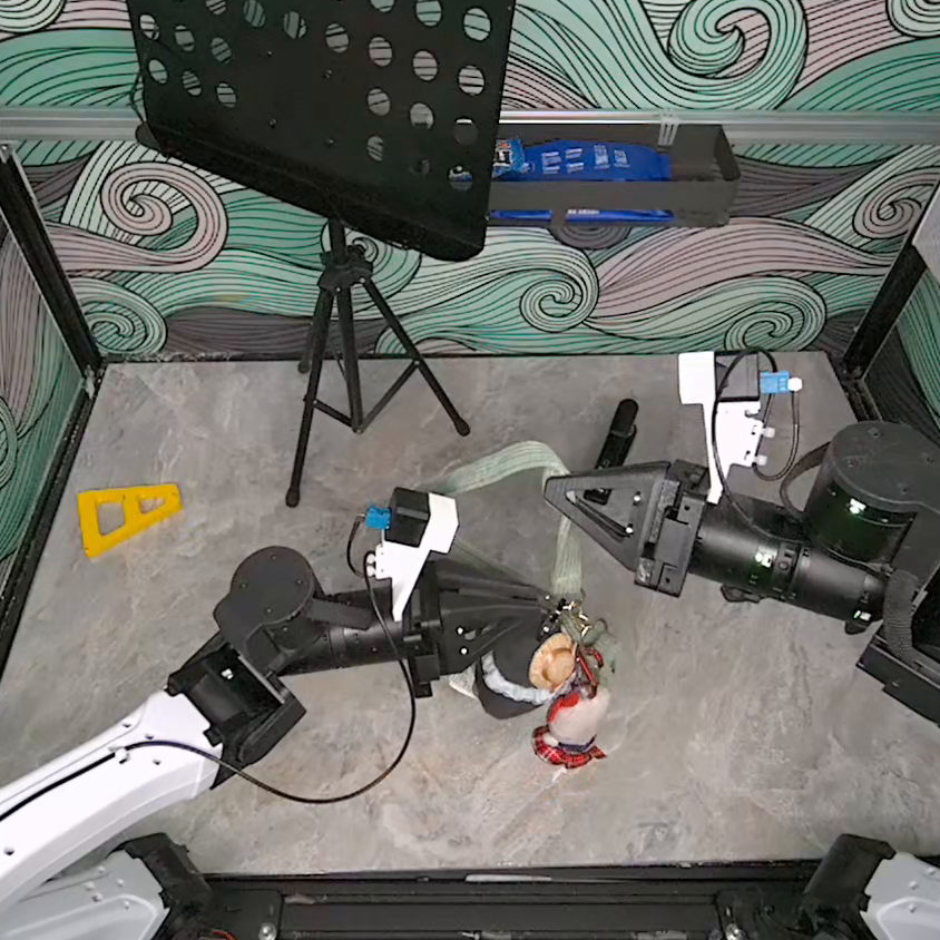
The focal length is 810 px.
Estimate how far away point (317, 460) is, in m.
1.122
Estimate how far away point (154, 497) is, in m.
1.057
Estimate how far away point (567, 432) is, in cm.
113.3
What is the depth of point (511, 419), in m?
1.151
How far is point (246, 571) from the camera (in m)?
0.550
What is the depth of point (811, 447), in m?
1.130
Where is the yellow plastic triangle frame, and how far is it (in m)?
(116, 516), 1.037 m
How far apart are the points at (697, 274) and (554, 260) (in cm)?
20.7
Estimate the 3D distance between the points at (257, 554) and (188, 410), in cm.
66.8
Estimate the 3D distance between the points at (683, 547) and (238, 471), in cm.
75.1
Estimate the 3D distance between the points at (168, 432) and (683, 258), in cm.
76.8
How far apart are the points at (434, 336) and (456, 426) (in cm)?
18.0
